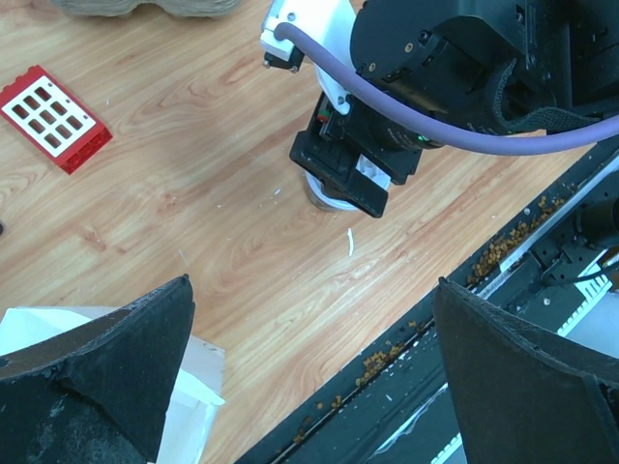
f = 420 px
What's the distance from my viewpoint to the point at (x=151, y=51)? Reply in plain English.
Estimated at 502 mm.
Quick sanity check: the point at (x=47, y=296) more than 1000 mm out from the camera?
nope
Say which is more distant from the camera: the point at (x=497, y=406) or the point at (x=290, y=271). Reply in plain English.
Probably the point at (x=290, y=271).
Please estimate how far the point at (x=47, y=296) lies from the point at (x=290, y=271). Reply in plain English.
They're about 258 mm apart.
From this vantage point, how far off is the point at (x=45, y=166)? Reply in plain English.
459 mm from the camera.
